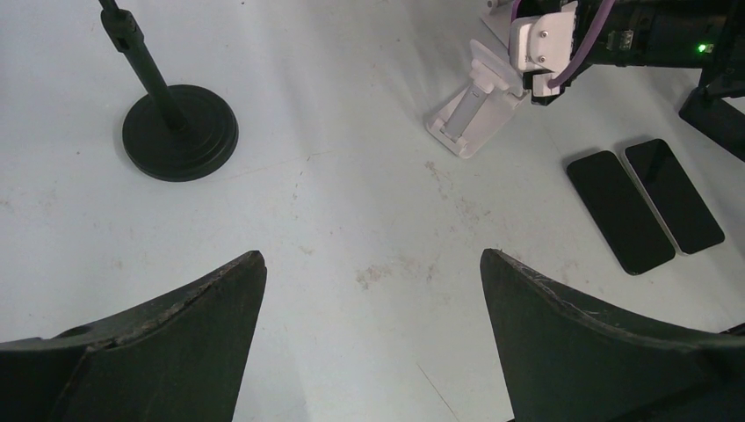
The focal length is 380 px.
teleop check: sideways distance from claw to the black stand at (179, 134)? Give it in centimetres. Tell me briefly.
Roughly 19.7cm left for the black stand at (179, 134).
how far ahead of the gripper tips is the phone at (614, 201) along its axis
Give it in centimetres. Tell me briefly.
20.9cm ahead.
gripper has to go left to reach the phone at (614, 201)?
no
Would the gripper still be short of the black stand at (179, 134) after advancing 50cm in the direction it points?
no
